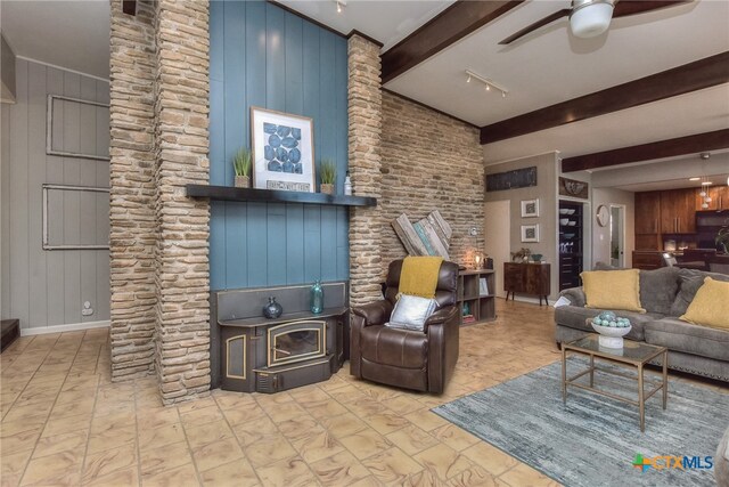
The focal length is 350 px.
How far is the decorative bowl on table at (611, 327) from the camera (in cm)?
263.5
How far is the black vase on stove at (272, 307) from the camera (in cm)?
310.9
